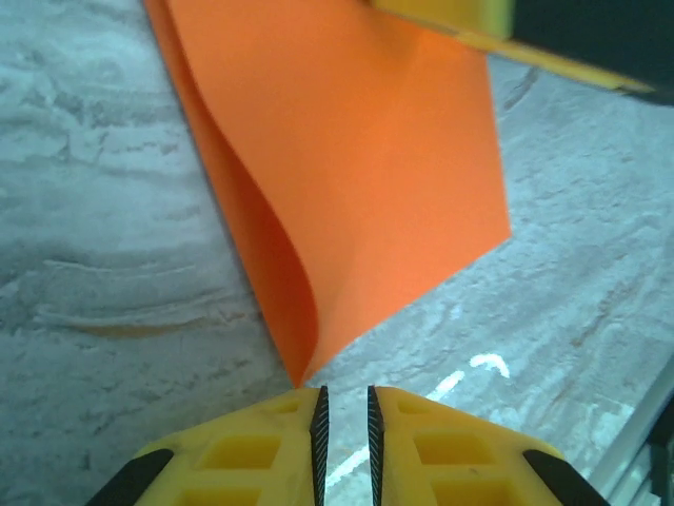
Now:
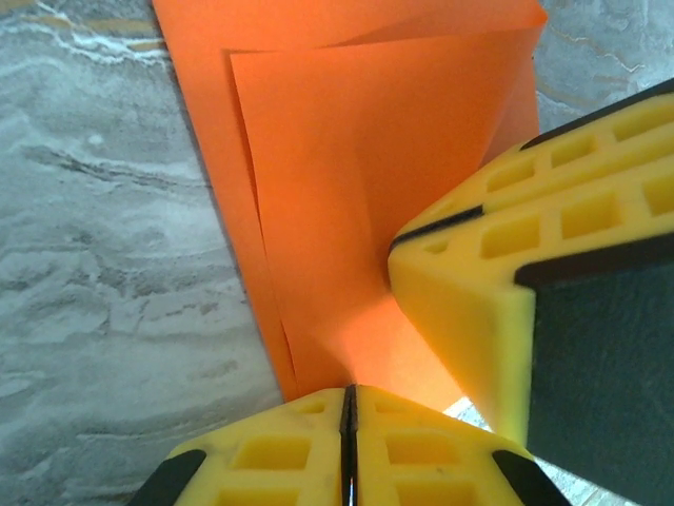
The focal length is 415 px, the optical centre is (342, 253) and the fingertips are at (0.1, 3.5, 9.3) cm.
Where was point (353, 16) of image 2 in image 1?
out of view
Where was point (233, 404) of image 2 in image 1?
[199, 250]
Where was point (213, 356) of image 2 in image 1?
[176, 199]
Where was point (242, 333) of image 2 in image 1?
[202, 178]
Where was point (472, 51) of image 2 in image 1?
out of view
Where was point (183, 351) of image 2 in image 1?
[146, 189]
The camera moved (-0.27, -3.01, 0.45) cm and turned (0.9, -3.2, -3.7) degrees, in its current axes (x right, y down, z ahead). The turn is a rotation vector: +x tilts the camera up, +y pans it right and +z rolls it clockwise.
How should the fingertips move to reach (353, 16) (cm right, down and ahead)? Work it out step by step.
In image 1: out of view, so can't triangulate
Estimated depth ≈ 8.1 cm
Right of the camera = (x - centre x) * depth / focal length = (353 - 342) * 8.1 / 415 = 0.2 cm
Down from the camera = (y - centre y) * depth / focal length = (16 - 253) * 8.1 / 415 = -4.6 cm
From the fingertips = (right, down, depth) - fingertips = (0.2, -4.6, 8.1) - (0.1, 3.5, 9.3) = (0.1, -8.1, -1.2) cm
Between the fingers? no
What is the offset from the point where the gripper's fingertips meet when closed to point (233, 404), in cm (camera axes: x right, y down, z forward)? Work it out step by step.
In image 1: (199, 250)
Lens distortion: small
Corrected for the turn = (199, 250) rotated by (-0.9, 3.2, 3.7) degrees = (225, 248)
Parallax in y = 248 - 404 = -156 px
Pixels from centre = 248 - 253 = -5 px
Depth = (focal length * move down - pixels from centre * move ahead) / parallax = (415 * (-3.01) - (-5) * 0.45) / (-156) = (-1249.15 - (-2.25)) / (-156) = -1246.9 / (-156) = 8.0 cm
Right of the camera = (x - centre x) * depth / focal length = (233 - 342) * 8.0 / 415 = -2.1 cm
Down from the camera = (y - centre y) * depth / focal length = (404 - 253) * 8.0 / 415 = 2.9 cm
From the fingertips = (right, down, depth) - fingertips = (-2.1, 2.9, 8.0) - (0.1, 3.5, 9.3) = (-2.2, -0.6, -1.3) cm
Between the fingers? maybe
